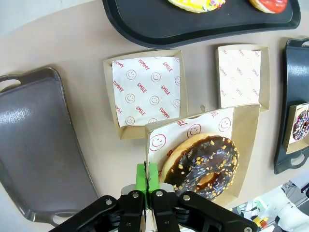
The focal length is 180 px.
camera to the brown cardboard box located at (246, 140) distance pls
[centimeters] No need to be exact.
19
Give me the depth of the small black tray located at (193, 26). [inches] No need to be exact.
12
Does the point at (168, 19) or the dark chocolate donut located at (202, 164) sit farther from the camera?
point at (168, 19)
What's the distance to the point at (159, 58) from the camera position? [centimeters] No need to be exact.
30
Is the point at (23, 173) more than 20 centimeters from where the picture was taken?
yes
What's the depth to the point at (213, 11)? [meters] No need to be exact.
0.29
